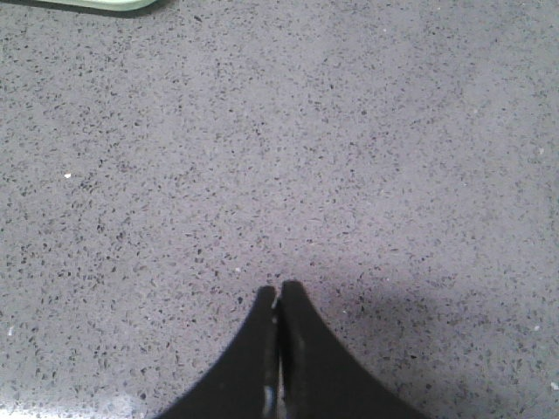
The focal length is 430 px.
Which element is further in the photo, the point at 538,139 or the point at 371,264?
the point at 538,139

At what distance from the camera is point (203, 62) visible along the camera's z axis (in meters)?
0.271

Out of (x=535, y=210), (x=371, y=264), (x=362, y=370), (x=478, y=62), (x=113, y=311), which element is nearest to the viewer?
(x=362, y=370)

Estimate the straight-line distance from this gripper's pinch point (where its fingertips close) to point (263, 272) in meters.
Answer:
0.107

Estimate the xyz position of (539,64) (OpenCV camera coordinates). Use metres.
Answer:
(0.179, -0.092, 0.296)

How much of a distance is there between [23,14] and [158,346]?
0.735 ft

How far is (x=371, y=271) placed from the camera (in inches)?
9.01

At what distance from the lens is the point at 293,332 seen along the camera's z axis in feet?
0.286

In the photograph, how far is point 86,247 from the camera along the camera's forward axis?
22.0 cm

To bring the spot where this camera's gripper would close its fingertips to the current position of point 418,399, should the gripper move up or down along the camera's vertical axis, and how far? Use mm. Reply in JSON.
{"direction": "down", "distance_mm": 64}

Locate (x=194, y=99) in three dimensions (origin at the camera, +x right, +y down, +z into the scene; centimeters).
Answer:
(-5.0, -6.1, 26.0)

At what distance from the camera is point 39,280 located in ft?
0.695

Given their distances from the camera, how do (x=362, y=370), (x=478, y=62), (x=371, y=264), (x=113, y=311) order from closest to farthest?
(x=362, y=370) < (x=113, y=311) < (x=371, y=264) < (x=478, y=62)

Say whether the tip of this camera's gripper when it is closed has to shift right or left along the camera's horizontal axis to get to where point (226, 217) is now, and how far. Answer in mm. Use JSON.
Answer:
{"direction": "left", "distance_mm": 30}

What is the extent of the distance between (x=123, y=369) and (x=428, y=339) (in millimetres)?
148

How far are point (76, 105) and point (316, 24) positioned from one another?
0.161 meters

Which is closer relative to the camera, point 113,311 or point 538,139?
point 113,311

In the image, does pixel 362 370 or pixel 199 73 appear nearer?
pixel 362 370

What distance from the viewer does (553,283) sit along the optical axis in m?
0.236

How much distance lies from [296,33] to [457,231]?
0.162 metres

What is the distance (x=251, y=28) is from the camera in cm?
28.5

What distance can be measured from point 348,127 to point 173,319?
14.9 centimetres

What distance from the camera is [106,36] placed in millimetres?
272

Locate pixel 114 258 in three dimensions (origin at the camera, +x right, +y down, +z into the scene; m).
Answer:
(-0.082, 0.030, 0.219)

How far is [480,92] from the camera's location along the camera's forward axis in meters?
0.282

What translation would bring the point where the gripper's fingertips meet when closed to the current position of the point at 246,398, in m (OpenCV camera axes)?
(-0.008, -0.002, -0.051)

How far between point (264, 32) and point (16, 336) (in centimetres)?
22.3
